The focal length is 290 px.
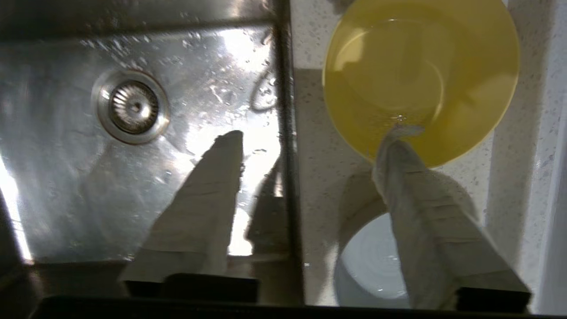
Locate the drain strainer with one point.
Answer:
(132, 106)

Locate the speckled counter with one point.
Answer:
(324,154)

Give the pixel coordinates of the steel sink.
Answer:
[66, 177]

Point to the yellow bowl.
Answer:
[420, 75]

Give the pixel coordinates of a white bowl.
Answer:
(372,266)

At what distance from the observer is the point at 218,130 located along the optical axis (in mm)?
444
